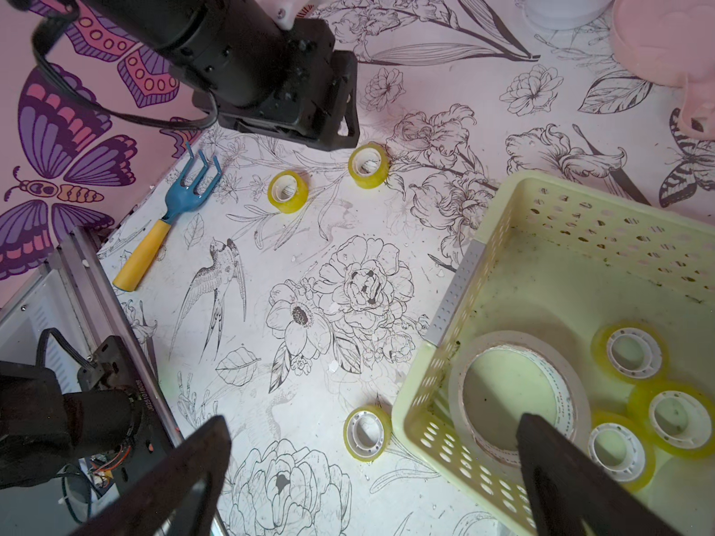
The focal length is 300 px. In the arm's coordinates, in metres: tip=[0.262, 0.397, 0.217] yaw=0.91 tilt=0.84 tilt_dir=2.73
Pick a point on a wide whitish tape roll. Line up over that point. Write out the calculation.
Wide whitish tape roll: at (517, 398)
Where the gripper would land: (433, 398)
Offset right in the picture ≈ 0.071 m
Offset up in the picture ≈ 0.001 m
Picture right, in the arm's axes = (cos(yaw), sin(yaw)) = (cos(0.91), sin(0.91)) = (0.614, 0.790)
Picture up, in the arm's axes = (-sin(yaw), cos(yaw)) = (-0.790, 0.614)
Move = offset right · picture right + offset up · picture up = 0.071 · (0.614, 0.790) + 0.001 · (-0.790, 0.614) = (0.043, 0.057) m
Target = tip + move = (0.262, 0.397) + (0.043, 0.057) = (0.305, 0.454) m
Distance to move = √(0.043² + 0.057²) = 0.071 m
Lined up before the move (within 0.02 m)? 0.071 ≥ 0.02, so no
